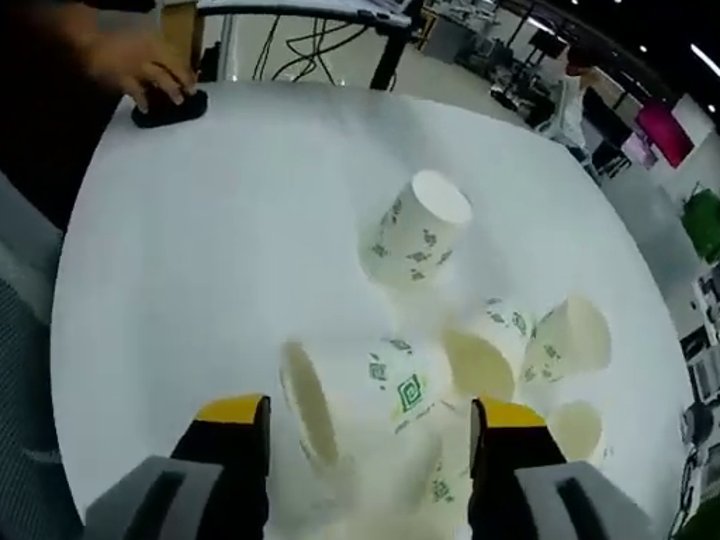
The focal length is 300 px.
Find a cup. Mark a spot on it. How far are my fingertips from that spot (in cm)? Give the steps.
Where the fingertips would meet: pixel (392, 377), depth: about 12.8 cm
Cup: pixel (412, 241), depth: about 20.4 cm
Ahead = object depth - fingertip depth = 20.4 - 12.8 = 7.6 cm
Right of the fingertips: about 2.0 cm
Down from the fingertips: about -6.6 cm
Straight-line distance = sqrt(ahead^2 + right^2 + down^2) = sqrt(7.6^2 + 2.0^2 + (-6.6)^2) = 10.3 cm
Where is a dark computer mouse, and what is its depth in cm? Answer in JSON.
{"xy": [165, 113], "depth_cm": 26.2}
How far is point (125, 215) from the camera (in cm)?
19.3
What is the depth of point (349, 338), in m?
0.209
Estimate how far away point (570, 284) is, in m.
0.358
